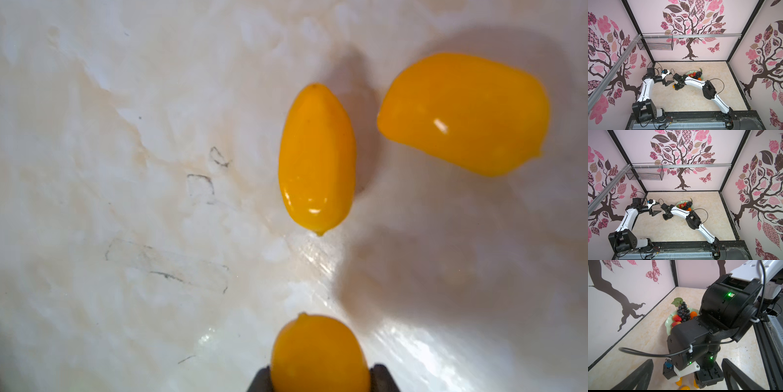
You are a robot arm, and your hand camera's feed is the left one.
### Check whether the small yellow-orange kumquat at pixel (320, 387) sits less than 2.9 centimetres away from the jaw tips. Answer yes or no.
yes

